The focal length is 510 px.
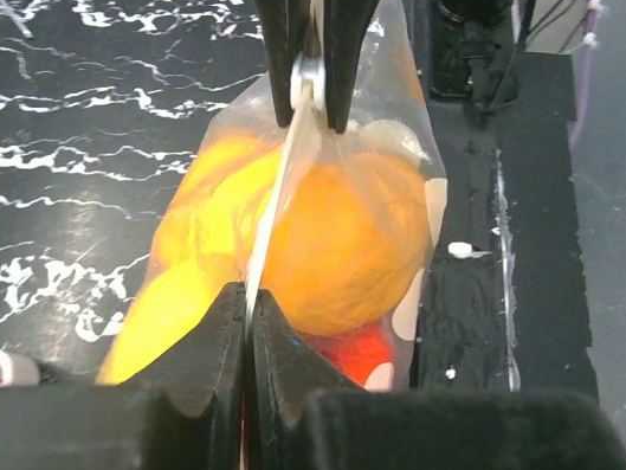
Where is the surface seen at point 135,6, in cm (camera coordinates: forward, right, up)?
(46.4, -16.7, 21.5)

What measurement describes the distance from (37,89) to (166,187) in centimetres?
16.0

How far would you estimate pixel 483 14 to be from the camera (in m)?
0.437

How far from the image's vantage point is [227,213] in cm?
18.1

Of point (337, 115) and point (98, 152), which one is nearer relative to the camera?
point (337, 115)

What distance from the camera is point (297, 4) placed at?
0.126 m

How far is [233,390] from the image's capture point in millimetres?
80

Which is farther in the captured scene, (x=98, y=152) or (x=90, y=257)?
(x=98, y=152)

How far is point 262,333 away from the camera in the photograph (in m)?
0.105

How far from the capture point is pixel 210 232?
7.23 inches

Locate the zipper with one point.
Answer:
(276, 201)

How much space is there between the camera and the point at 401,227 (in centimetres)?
19.3

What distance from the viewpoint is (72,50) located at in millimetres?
445

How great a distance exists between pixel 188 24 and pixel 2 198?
8.84 inches

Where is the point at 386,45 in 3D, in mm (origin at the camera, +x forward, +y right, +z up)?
(206, 28, 75)

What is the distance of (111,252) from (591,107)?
0.401 metres

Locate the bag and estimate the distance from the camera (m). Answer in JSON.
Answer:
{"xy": [354, 226], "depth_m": 0.181}

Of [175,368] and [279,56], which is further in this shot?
[279,56]

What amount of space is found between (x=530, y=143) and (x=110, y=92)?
0.352 metres
